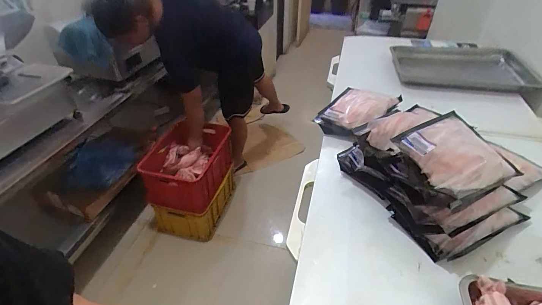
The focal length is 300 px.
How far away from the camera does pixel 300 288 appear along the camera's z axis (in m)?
0.556

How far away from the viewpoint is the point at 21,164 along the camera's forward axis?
140.1 centimetres

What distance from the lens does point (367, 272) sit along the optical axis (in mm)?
560

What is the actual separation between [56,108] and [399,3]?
81.21 inches

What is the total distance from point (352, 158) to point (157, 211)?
1.386m

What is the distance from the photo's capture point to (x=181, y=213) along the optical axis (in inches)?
66.28

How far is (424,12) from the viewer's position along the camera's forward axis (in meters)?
1.912

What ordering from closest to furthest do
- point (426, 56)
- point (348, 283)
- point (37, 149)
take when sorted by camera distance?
point (348, 283), point (426, 56), point (37, 149)

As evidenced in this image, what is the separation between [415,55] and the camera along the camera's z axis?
4.078 ft

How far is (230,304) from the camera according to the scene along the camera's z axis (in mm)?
1758

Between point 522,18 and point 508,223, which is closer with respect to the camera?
point 508,223

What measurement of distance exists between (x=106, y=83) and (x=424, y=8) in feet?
6.307

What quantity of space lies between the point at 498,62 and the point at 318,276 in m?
1.110

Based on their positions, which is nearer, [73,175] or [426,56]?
[426,56]

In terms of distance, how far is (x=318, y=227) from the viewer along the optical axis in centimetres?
64.9

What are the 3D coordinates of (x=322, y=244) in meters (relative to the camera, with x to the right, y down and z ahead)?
(0.105, 0.187, 0.617)

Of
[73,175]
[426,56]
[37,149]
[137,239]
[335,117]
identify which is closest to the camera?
[335,117]

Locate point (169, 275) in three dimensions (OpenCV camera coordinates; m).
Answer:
(-0.617, 0.743, 1.829)

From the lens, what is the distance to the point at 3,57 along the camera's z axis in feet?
4.081

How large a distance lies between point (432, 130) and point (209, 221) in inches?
53.51

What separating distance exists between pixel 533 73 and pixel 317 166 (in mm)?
913

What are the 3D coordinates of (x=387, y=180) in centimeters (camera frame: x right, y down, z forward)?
(25.0, 6.0, 64.7)

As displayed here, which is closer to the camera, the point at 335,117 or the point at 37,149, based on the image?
the point at 335,117
